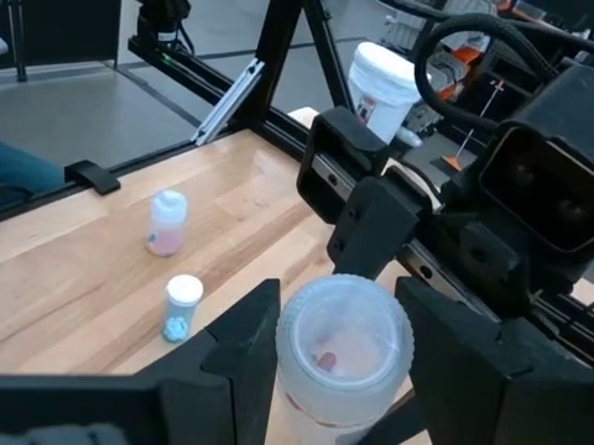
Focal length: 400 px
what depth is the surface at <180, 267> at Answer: 39.3 cm
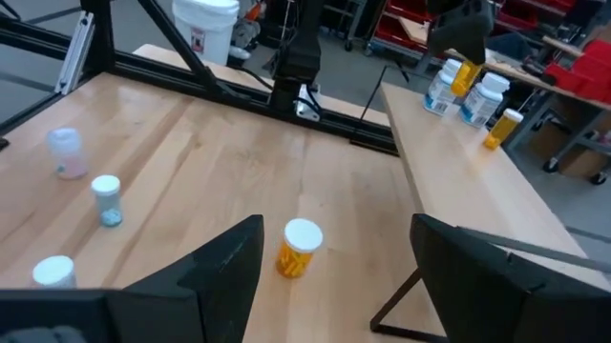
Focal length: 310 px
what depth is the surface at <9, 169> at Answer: 38.0 cm
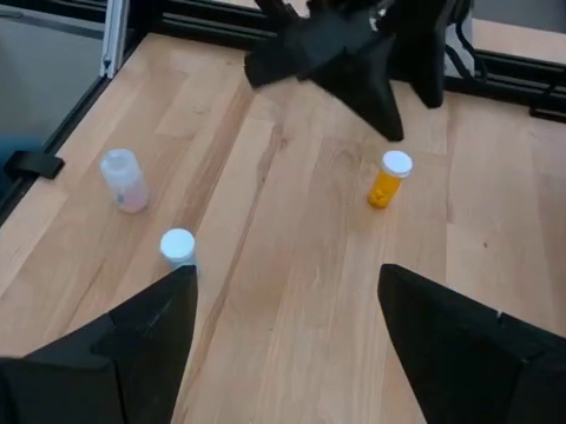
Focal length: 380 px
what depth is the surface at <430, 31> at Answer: 25.6 cm
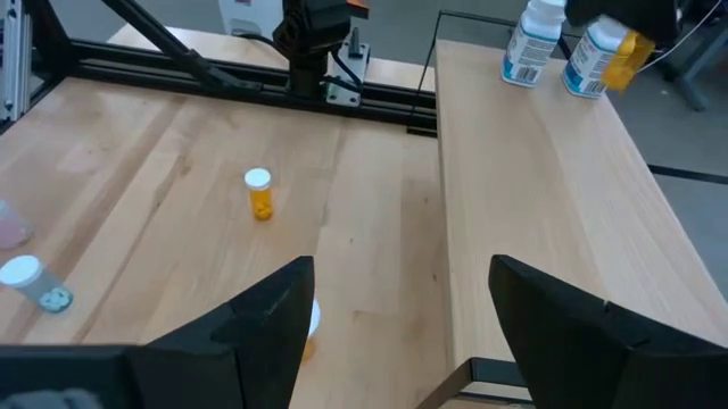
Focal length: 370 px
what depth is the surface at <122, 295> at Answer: 35.0 cm
